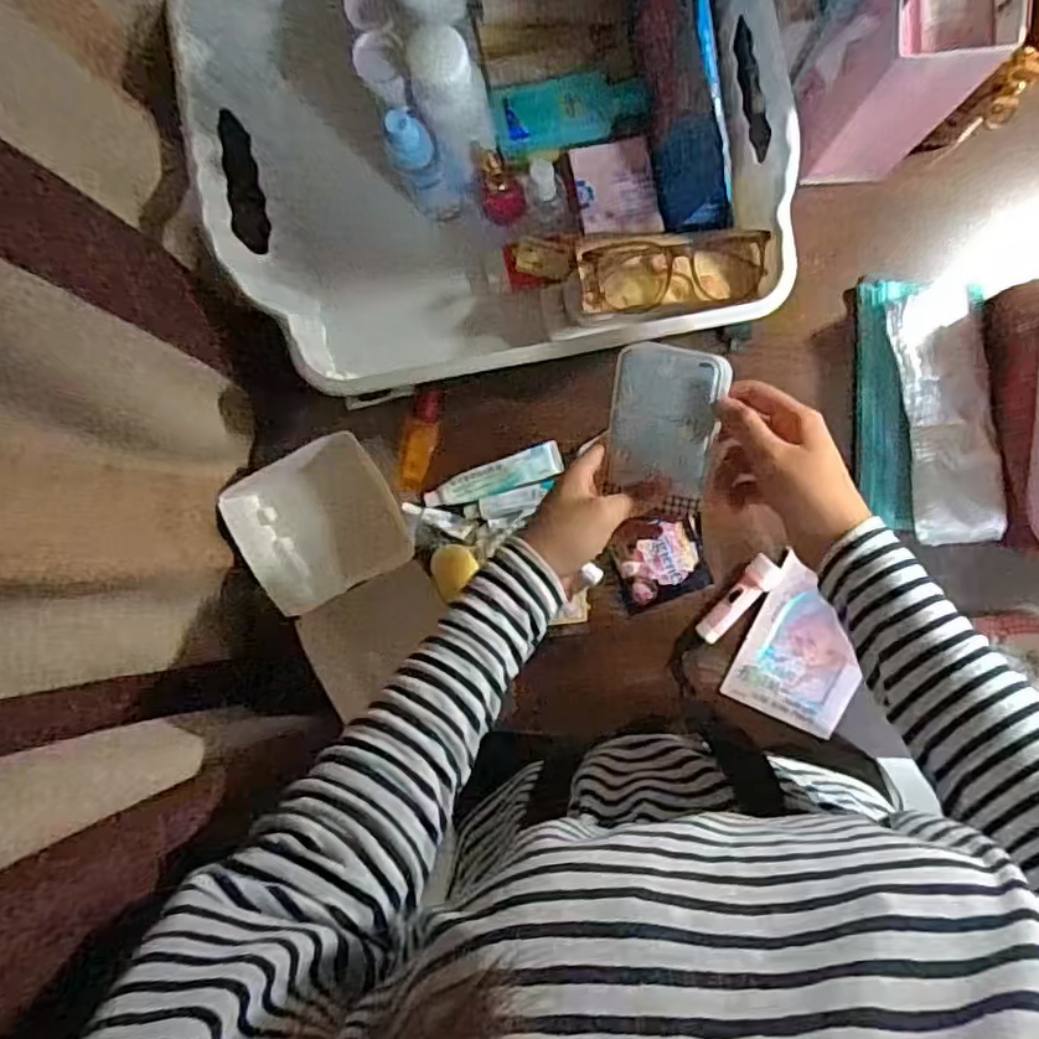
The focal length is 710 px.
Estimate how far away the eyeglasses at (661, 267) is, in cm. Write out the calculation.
Endpoints: (574, 278), (765, 267)
True size ≈ 14.7 cm
Apparent size = √((765 − 574)² + (278 − 267)²) = 191 px
Distance = focal length × true size / apparent size = 710 × 14.7 / 191 = 54.6 cm
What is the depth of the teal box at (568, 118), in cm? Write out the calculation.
Endpoints: (495, 125), (647, 95)
True size ≈ 11.7 cm
Apparent size = √((647 − 495)² + (125 − 95)²) = 155 px
Distance = focal length × true size / apparent size = 710 × 11.7 / 155 = 53.6 cm
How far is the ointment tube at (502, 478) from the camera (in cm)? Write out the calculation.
Endpoints: (424, 502), (561, 456)
True size ≈ 12.8 cm
Apparent size = √((561 − 424)² + (502 − 456)²) = 145 px
Distance = focal length × true size / apparent size = 710 × 12.8 / 145 = 62.7 cm
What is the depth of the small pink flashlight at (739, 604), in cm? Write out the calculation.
Endpoints: (698, 636), (776, 563)
True size ≈ 9.6 cm
Apparent size = √((776 − 698)² + (636 − 563)²) = 107 px
Distance = focal length × true size / apparent size = 710 × 9.6 / 107 = 63.7 cm
